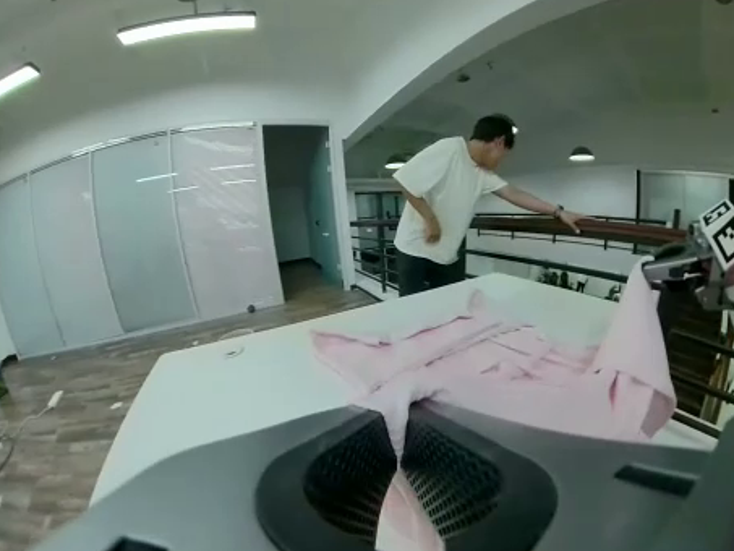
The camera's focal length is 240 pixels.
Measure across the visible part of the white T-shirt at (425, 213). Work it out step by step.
Actual span ≈ 59.8 cm
Opposite edges: (401, 251), (467, 153)
Span in the image = √((467 - 401)² + (251 - 153)²) = 118 px
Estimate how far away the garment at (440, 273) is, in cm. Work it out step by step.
Actual span ≈ 39.0 cm
Opposite edges: (397, 273), (464, 273)
Span in the image = 464 - 397 = 67 px
Distance = focal length × actual span / span in the image = 240 × 39.0 / 67 = 139.7 cm
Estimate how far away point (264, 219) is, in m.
2.75
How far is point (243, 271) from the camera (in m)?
2.74
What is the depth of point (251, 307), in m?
2.83
